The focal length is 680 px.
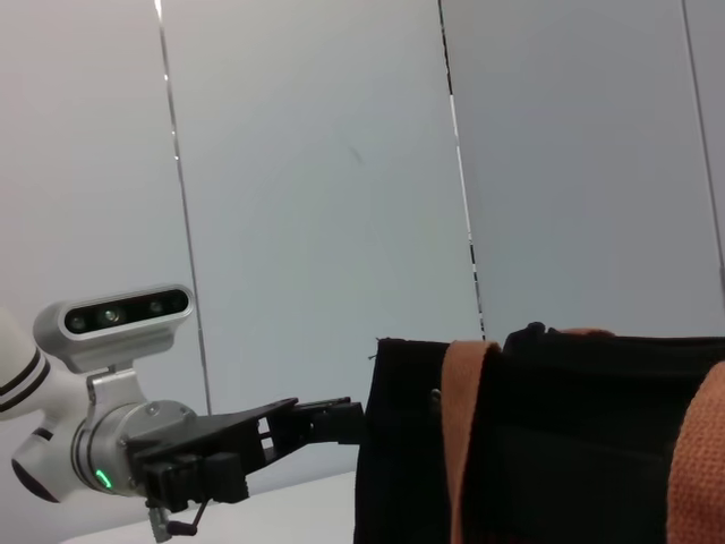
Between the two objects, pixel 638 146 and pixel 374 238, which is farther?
pixel 374 238

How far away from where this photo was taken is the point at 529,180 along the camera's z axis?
0.869 meters

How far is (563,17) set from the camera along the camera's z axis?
0.785 m

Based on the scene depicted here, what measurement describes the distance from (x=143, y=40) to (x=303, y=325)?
1.317 feet

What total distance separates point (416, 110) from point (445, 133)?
54 millimetres

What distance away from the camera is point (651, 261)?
0.719 m

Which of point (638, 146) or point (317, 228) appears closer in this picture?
point (638, 146)

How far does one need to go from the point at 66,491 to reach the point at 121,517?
35.4 cm

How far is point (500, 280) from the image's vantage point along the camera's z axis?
94.3 centimetres

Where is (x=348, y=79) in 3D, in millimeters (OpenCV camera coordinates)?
(-30, -263, 933)

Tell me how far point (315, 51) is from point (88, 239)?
1.240 ft

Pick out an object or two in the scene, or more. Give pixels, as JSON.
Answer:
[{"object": "bag", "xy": [543, 443]}]

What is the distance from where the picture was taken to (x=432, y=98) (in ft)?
3.209

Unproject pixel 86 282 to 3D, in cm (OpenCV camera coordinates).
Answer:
(-32.9, 1.1, 80.3)

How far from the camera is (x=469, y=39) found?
0.942 metres

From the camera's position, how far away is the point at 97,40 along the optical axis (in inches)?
32.26

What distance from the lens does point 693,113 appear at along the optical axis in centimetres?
65.5

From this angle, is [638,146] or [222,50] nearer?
[638,146]
